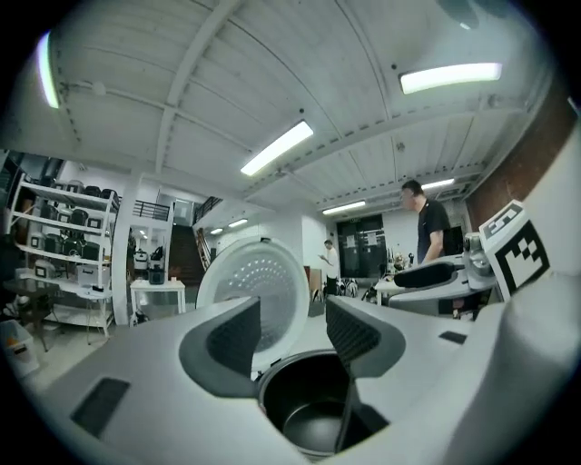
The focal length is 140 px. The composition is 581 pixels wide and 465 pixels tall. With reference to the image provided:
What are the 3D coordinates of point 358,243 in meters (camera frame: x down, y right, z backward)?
(0.450, 2.310, -4.691)

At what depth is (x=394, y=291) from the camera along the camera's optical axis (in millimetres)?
1383

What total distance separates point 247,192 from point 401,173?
361.3cm

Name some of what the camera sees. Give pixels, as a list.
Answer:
- pot [318,417]

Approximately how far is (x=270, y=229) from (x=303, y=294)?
391.2 centimetres

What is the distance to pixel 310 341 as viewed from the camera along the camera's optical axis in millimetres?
1606

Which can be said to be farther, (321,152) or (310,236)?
(310,236)

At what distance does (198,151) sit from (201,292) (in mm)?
2539

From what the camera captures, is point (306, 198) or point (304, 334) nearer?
point (304, 334)

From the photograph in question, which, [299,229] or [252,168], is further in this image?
[299,229]

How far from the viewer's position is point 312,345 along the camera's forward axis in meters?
1.517

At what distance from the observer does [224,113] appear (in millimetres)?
1239

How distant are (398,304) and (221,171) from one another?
9.786 ft

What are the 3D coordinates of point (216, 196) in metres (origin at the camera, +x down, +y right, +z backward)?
(-0.779, -1.736, -2.768)

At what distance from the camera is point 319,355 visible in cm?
24.7

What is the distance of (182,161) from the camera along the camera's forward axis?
1.872 meters

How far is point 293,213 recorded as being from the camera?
3739 millimetres

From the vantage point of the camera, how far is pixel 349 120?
1.430m
